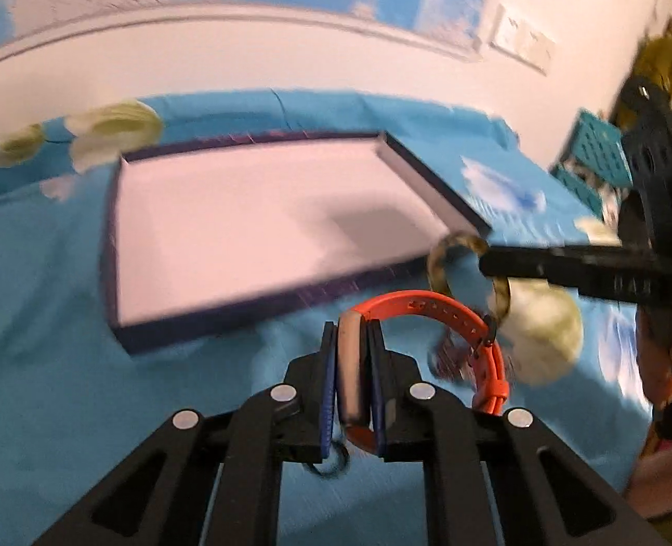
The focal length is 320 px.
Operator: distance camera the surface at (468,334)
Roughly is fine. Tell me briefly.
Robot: The scene depth at the surface at (468,334) is 0.12 m.
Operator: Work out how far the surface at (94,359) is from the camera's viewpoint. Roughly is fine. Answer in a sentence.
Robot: The estimated depth of the surface at (94,359) from the camera is 0.14 m.
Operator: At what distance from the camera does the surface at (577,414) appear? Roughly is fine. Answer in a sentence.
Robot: The estimated depth of the surface at (577,414) from the camera is 0.18 m.
